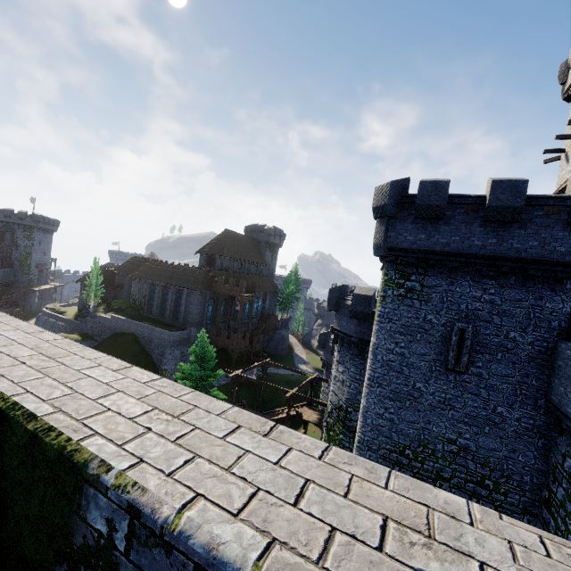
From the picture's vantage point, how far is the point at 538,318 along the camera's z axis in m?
12.9

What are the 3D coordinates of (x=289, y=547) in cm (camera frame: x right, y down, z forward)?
(2, 101, 110)

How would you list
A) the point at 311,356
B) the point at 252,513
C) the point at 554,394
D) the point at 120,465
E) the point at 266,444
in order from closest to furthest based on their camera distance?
the point at 252,513, the point at 120,465, the point at 266,444, the point at 554,394, the point at 311,356

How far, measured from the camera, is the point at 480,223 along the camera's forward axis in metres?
13.5

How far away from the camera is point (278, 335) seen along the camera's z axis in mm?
61875

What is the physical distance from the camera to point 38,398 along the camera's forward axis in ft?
6.17

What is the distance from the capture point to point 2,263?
212ft

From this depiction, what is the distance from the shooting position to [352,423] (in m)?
20.5

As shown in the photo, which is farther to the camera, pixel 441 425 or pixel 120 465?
pixel 441 425

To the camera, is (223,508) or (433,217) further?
(433,217)

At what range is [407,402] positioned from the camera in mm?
15094

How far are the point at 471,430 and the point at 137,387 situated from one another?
1663 cm

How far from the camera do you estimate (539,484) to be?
12.7 metres

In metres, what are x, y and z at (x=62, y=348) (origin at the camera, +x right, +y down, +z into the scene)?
(-2.21, 0.62, 2.82)

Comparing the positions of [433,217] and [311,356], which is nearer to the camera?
[433,217]

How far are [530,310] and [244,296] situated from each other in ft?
111

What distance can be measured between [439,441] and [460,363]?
4148 mm

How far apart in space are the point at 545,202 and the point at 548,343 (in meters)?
6.18

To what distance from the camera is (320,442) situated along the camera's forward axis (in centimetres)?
185

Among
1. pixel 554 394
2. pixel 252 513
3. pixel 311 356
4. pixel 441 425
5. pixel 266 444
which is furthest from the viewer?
pixel 311 356

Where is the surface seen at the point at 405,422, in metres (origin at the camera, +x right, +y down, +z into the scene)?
(6.35, 7.24, 15.10)

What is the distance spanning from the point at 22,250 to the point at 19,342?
86.5 meters

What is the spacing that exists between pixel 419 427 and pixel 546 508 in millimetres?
5330
